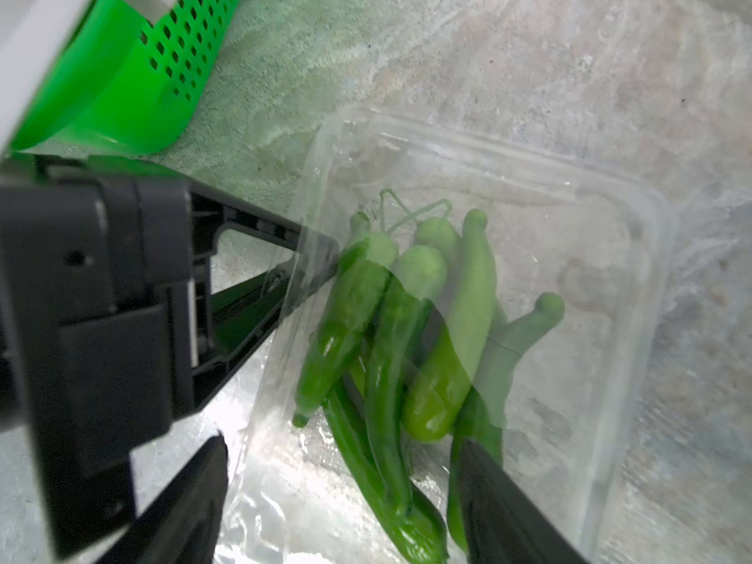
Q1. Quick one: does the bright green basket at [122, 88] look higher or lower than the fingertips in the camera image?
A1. higher

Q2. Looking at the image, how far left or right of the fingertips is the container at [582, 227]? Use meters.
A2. right by 0.125 meters

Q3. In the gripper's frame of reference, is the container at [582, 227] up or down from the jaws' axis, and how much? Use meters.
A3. up by 0.022 meters

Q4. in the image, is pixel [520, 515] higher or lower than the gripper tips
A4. lower

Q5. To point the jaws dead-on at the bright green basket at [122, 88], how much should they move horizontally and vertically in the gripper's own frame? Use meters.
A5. left by 0.096 meters, up by 0.085 meters

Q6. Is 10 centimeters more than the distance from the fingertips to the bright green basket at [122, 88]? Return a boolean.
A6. false

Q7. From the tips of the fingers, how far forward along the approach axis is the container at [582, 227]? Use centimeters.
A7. 10.9 centimeters

